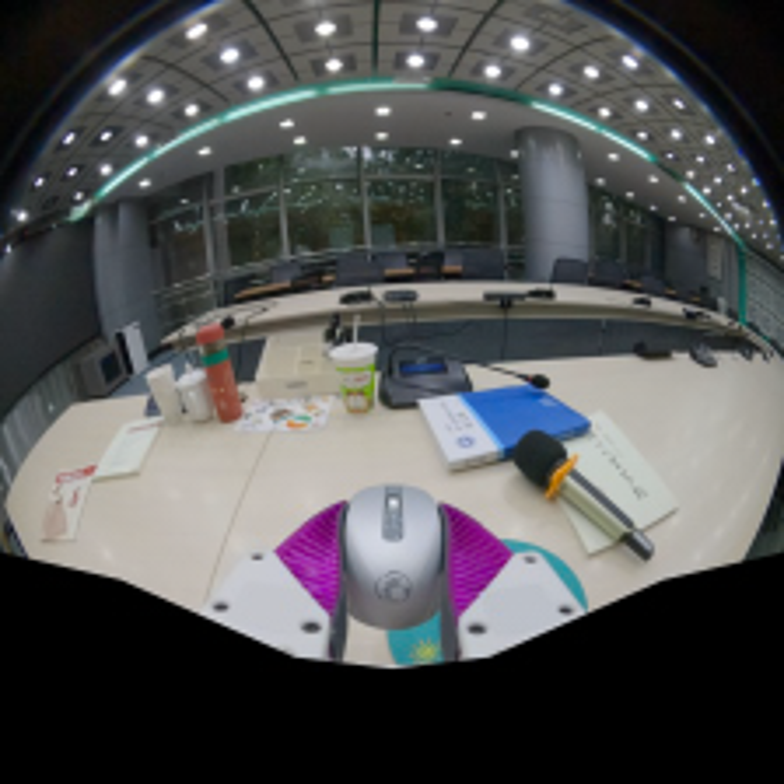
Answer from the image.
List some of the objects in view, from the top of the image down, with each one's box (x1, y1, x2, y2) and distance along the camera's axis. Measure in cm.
- red bottle: [196, 322, 242, 424]; 60.1 cm
- beige box: [256, 329, 340, 399]; 73.7 cm
- green and white cup: [329, 343, 378, 413]; 57.5 cm
- blue and white book: [420, 385, 592, 469]; 52.1 cm
- sticker sheet: [234, 396, 332, 434]; 66.6 cm
- pale green notepad: [560, 413, 676, 553]; 42.5 cm
- black conference microphone: [514, 430, 654, 560]; 37.3 cm
- teal mouse pad: [388, 539, 588, 665]; 22.1 cm

